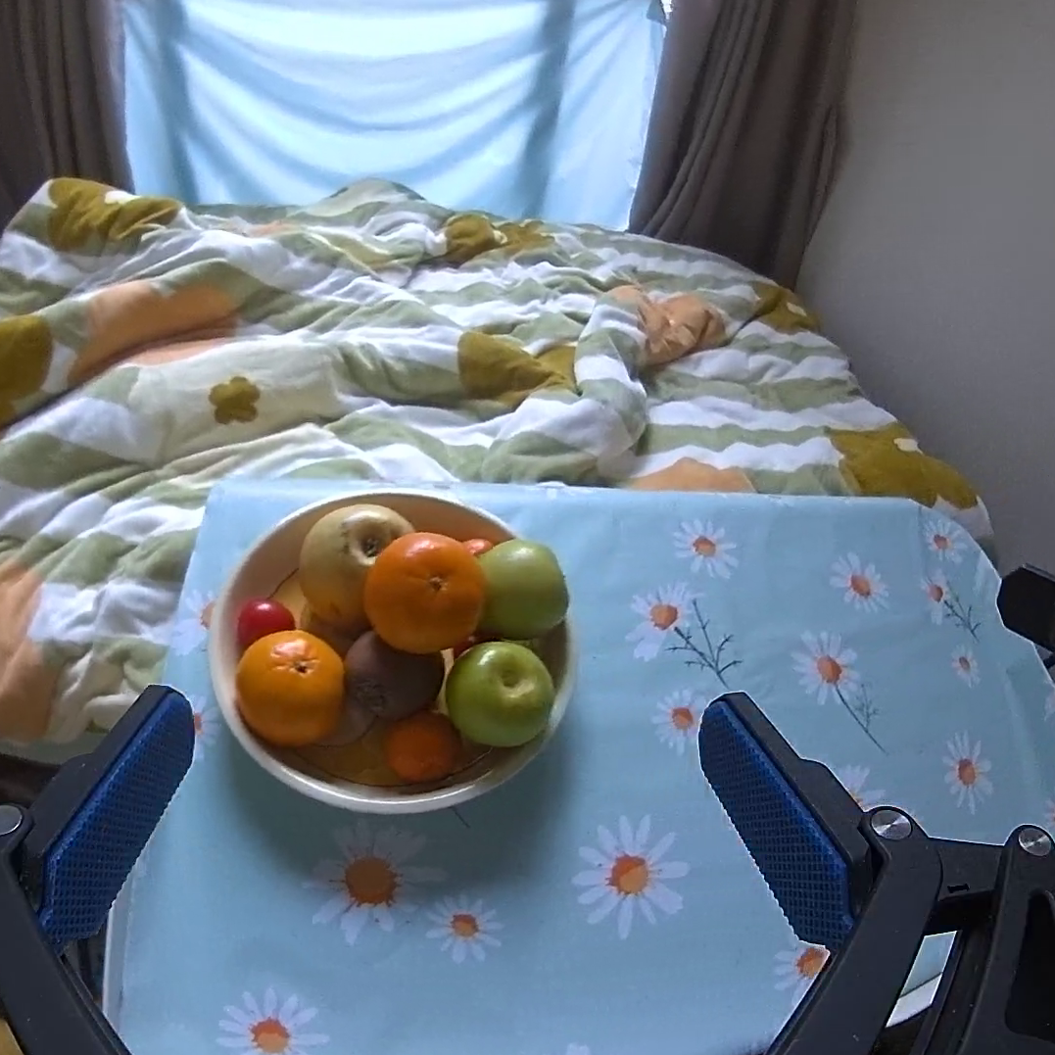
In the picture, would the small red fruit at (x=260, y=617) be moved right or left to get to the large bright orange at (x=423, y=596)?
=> right
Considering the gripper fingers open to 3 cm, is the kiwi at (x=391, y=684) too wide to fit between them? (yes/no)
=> yes
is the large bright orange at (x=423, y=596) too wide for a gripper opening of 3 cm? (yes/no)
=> yes
